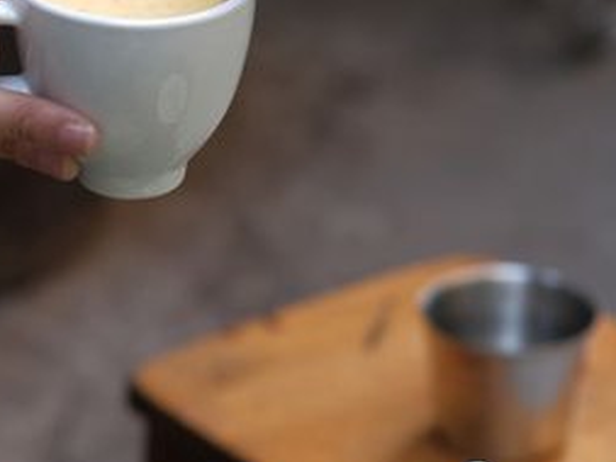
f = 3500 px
How far is the metal cup on stool seen at column 505, row 358 from where the picture was taken? Answer: 148 cm
How far is point column 166, row 378 from where the picture was taken? Answer: 158 cm
How far is point column 500, row 431 from where the picture was taken? Answer: 150 cm
How far is point column 183, row 110 from where the picture was taken? Answer: 104 cm
How far is point column 368, row 426 from where the picture was taken? Answer: 154 cm
